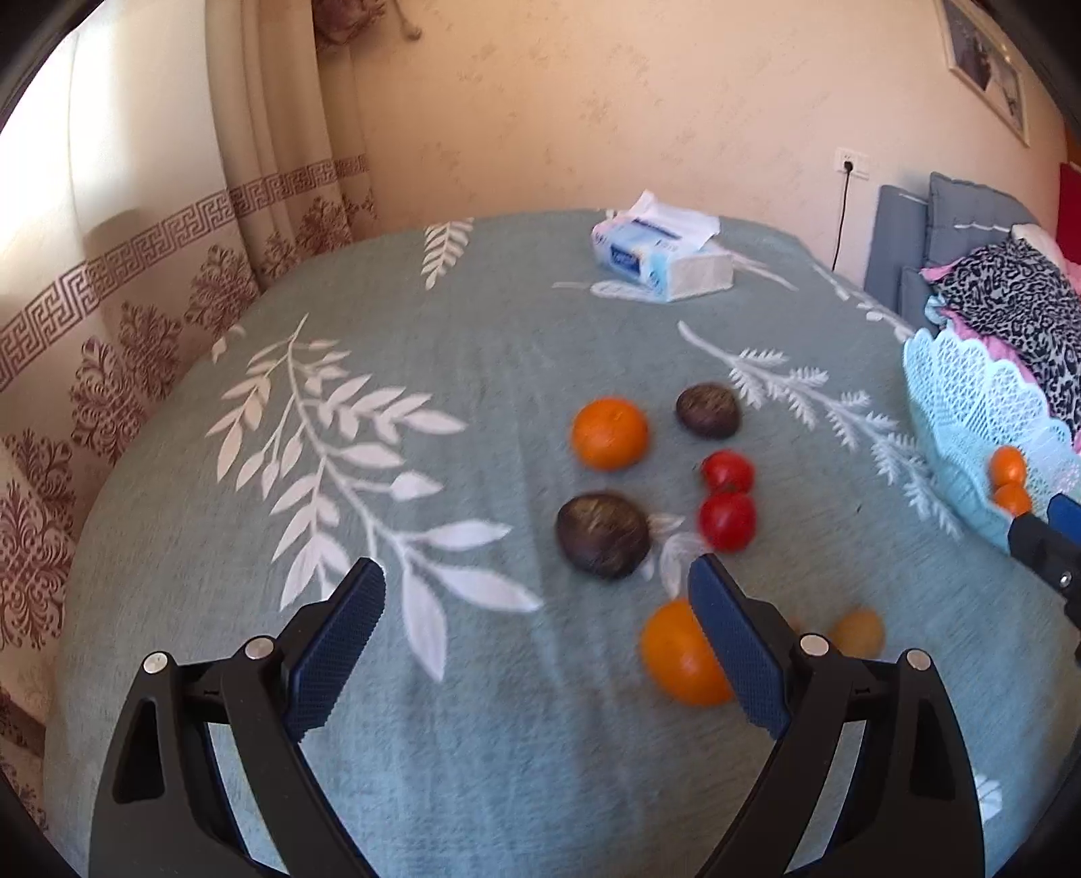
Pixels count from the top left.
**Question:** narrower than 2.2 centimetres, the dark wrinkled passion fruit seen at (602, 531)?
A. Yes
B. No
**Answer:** B

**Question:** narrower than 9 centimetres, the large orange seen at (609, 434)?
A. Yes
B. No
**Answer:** A

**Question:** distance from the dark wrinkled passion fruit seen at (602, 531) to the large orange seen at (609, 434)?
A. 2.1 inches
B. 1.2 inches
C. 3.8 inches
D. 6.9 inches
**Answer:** A

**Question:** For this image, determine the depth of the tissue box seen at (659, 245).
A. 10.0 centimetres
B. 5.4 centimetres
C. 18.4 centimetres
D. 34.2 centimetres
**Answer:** D

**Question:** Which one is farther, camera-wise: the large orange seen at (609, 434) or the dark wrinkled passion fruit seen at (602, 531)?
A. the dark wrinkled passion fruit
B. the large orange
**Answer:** B

